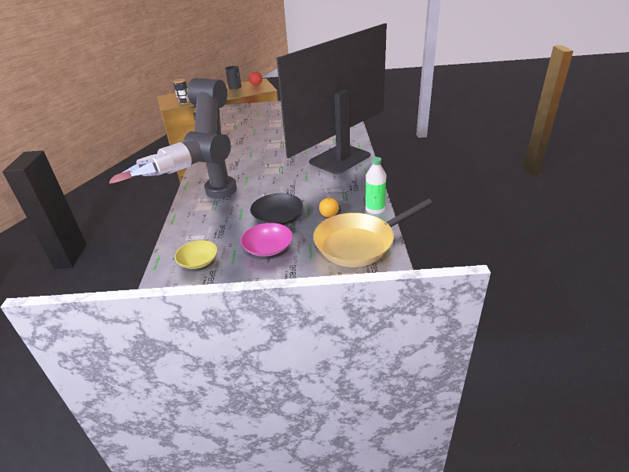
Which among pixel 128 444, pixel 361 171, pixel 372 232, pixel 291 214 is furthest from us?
pixel 361 171

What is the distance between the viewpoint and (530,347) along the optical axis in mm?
2000

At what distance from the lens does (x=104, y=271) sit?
2.610 meters

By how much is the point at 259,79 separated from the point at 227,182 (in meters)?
1.204

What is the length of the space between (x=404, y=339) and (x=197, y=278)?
685mm

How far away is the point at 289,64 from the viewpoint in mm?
1432

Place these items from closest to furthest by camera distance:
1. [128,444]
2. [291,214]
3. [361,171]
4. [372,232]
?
1. [128,444]
2. [372,232]
3. [291,214]
4. [361,171]

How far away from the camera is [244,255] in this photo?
1.348 meters

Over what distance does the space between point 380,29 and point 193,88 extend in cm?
75.6

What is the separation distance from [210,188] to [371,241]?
642 mm

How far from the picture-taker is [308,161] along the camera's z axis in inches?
71.63

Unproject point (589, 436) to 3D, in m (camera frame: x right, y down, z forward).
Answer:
(1.030, 0.750, 1.661)

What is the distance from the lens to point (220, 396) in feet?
2.927

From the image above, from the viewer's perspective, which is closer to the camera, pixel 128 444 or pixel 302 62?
pixel 128 444

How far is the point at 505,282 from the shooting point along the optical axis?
2341 mm

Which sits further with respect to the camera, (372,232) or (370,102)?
(370,102)

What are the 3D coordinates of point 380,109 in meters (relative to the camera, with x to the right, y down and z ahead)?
(0.279, -0.536, 1.883)

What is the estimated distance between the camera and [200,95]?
1.431 m

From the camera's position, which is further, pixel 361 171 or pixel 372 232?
pixel 361 171

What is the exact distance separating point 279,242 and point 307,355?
1.958 ft

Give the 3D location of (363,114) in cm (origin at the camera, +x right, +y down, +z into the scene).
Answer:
(20.1, -49.7, 181.3)

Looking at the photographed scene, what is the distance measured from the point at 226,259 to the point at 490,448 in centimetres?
120.4

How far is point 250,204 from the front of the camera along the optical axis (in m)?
1.577
